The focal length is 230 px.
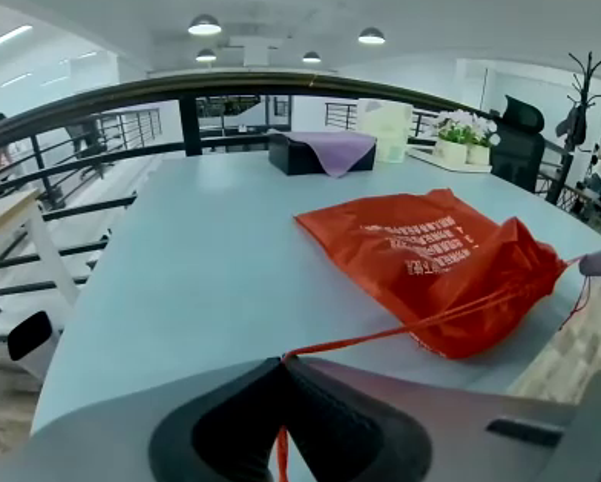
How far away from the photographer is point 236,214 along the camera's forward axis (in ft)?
1.104

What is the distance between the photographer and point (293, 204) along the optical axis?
37.4 centimetres

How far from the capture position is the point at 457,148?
2.337 feet

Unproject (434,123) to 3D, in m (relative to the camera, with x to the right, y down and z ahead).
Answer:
(0.482, -0.413, 0.725)

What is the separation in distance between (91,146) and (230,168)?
3608 mm

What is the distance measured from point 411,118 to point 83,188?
3.618 m

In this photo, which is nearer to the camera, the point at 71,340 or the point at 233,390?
the point at 233,390

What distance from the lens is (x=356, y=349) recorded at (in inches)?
6.43

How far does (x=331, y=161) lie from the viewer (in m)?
0.512

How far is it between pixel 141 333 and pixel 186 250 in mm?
118

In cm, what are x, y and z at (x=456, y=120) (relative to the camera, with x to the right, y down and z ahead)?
(52.3, -39.6, 65.5)

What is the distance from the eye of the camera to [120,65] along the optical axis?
310.0 centimetres

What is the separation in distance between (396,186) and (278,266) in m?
0.378

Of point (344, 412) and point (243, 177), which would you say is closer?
point (344, 412)

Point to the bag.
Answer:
(436, 255)

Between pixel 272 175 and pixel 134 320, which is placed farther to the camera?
pixel 272 175

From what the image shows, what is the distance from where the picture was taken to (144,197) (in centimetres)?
38.0

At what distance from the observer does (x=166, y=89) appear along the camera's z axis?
58.6cm
